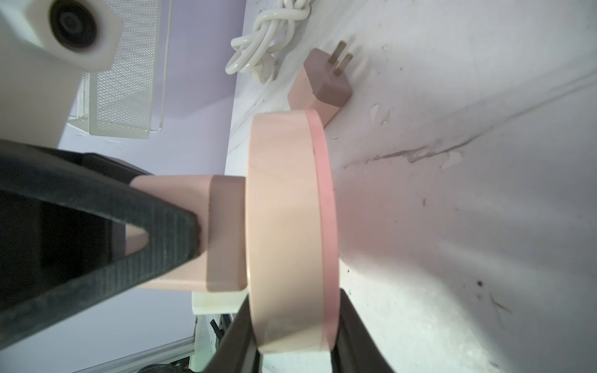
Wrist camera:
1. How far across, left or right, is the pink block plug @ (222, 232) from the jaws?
Left: 1.2 inches.
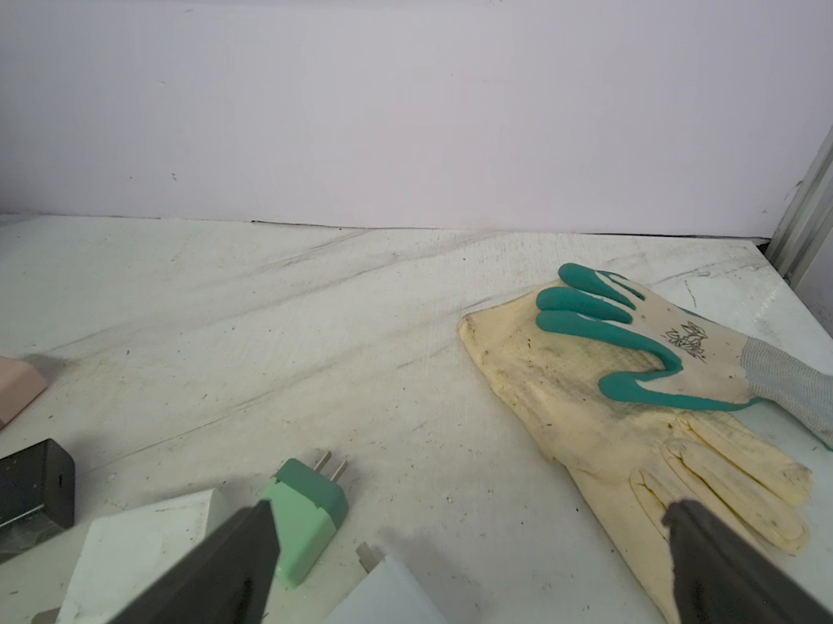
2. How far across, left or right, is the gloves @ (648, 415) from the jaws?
Right: 5.1 inches.
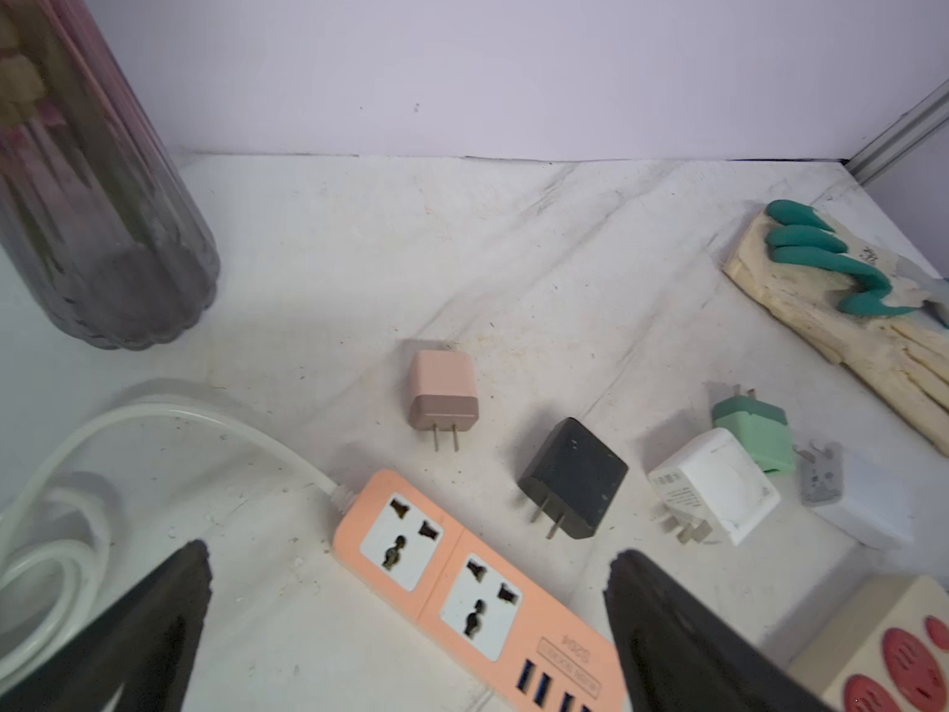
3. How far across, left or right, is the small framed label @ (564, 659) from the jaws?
Right: 3.0 inches.
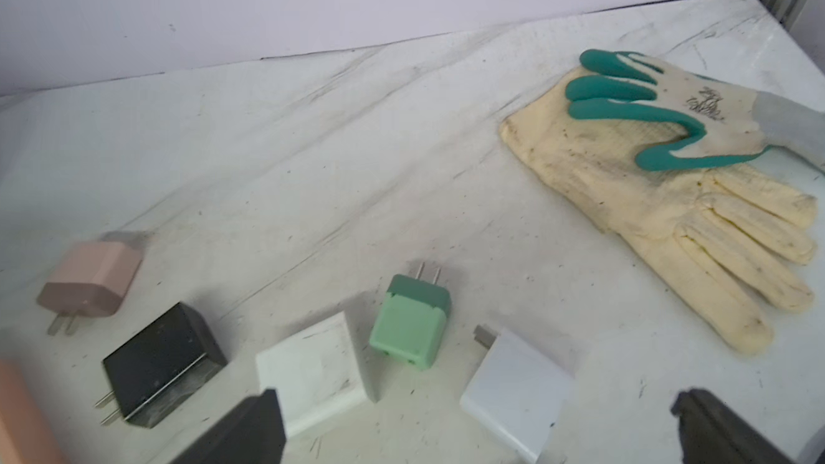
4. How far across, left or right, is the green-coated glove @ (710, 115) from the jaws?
Right: 8.3 inches.
